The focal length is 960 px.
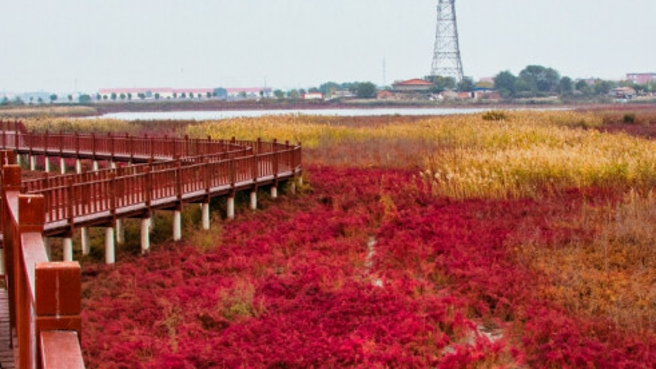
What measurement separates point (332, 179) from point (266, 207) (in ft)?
14.5

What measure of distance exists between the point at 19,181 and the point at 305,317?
5.73 metres

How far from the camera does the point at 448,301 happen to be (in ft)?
44.1

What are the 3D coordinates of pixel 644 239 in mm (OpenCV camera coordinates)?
(5538, 966, 16345)

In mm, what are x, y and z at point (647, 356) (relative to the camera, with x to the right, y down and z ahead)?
(3575, 1922, 10419)

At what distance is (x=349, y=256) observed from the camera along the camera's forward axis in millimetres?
17612

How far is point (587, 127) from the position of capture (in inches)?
2329

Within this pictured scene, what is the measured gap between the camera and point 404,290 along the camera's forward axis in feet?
46.7

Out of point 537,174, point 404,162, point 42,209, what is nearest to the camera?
point 42,209

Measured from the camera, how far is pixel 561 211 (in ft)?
66.6

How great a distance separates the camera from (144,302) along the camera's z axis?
15046 mm

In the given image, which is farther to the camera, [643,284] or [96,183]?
[96,183]

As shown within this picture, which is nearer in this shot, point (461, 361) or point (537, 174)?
point (461, 361)

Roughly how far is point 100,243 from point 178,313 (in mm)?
9000

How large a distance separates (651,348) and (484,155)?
18817 mm

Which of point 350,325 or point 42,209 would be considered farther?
point 350,325

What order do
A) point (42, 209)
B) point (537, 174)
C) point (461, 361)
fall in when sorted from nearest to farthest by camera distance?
point (42, 209)
point (461, 361)
point (537, 174)

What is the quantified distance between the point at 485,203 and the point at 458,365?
38.3ft

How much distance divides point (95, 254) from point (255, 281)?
6.85 metres

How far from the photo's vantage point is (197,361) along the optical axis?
11282mm

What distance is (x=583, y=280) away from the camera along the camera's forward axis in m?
14.1

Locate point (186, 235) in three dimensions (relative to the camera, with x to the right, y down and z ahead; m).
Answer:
(-3.30, 1.21, 22.70)

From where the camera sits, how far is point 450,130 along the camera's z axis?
44.7m
